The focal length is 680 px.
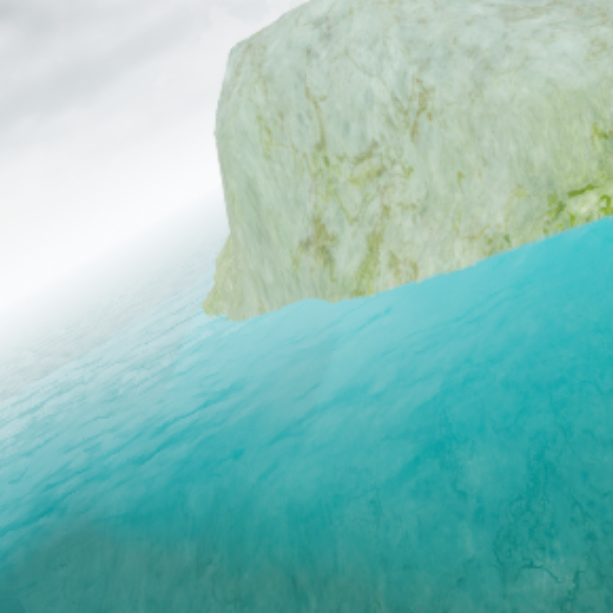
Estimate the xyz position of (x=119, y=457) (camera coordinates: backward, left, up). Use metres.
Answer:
(-27.14, 7.08, -5.77)

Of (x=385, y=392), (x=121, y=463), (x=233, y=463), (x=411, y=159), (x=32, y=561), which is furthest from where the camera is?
(x=32, y=561)

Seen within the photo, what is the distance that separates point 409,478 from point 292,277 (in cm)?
984

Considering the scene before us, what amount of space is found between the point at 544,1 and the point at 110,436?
23863 millimetres

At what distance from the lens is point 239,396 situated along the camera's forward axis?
2428cm

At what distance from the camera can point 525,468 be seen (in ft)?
43.1

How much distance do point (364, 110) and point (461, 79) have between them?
3423mm

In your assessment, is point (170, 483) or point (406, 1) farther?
point (170, 483)

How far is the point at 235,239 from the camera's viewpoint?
87.6 feet

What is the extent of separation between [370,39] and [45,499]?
23.1m

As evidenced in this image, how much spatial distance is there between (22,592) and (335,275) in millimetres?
18156

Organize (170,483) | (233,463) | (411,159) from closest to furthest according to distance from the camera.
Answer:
(411,159)
(233,463)
(170,483)

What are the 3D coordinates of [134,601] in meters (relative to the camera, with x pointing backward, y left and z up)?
(-22.83, 5.45, -9.48)

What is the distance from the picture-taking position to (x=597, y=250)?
14.1 meters

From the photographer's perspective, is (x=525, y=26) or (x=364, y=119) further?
(x=364, y=119)

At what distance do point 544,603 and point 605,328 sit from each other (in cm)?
533

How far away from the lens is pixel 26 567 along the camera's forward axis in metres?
28.5

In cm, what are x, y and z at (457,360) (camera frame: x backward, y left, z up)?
(-1520, -349, -121)

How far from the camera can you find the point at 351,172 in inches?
809

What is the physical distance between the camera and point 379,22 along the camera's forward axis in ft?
65.7

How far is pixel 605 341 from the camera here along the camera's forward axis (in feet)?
42.7

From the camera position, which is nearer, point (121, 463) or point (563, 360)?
point (563, 360)

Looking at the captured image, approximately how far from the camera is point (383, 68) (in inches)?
768
